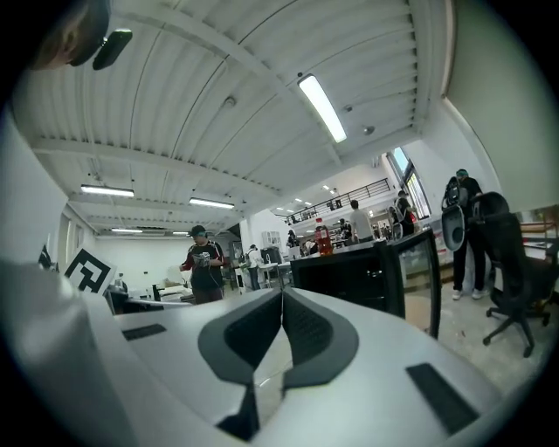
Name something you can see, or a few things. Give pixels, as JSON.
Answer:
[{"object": "glass door", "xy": [418, 280]}]

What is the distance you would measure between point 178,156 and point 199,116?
34.58 inches

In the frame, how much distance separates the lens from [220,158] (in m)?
2.111

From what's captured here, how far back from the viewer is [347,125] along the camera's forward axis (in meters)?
1.822

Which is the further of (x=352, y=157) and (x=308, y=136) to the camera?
(x=352, y=157)

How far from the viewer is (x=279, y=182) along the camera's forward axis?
3.383m

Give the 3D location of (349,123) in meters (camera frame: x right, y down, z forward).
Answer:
(1.163, -1.705, 1.790)

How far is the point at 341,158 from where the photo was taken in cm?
269.7

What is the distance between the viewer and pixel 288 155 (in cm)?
245.1

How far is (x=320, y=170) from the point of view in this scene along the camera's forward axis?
10.078 feet

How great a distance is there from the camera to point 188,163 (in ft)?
6.414

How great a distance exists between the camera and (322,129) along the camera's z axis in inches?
74.39

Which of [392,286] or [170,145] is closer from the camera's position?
[392,286]

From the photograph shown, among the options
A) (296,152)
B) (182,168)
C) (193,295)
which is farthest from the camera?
(296,152)

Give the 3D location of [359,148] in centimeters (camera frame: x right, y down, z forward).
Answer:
(171.4, -164.6, 244.2)

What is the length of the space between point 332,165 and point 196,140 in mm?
2793

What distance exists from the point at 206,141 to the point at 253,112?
85.4cm

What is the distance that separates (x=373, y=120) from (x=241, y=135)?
227.5cm
